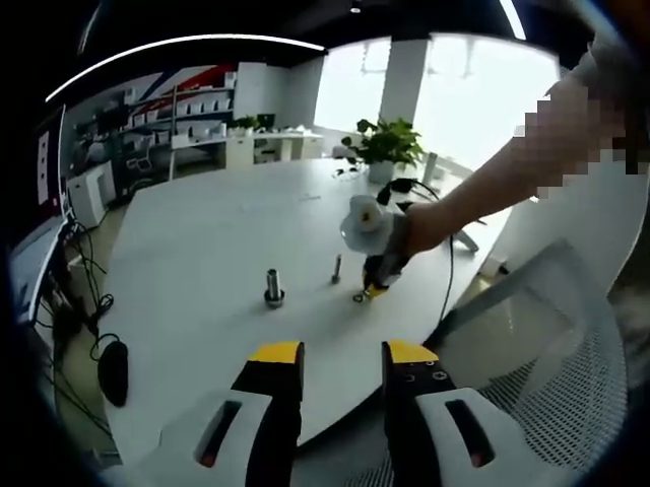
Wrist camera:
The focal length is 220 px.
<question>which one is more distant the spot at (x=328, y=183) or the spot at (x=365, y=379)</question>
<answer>The spot at (x=328, y=183).</answer>
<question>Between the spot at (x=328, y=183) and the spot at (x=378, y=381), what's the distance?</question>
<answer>33.1 in.</answer>
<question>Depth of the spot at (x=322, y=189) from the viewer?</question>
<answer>33.4 in.</answer>
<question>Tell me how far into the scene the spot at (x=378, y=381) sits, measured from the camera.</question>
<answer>9.9 in.</answer>
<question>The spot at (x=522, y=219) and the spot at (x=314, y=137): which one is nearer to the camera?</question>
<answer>The spot at (x=522, y=219).</answer>
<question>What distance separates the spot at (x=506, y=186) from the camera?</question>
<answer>7.7 in.</answer>
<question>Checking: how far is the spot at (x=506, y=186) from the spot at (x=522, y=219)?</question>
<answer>93.7 in.</answer>
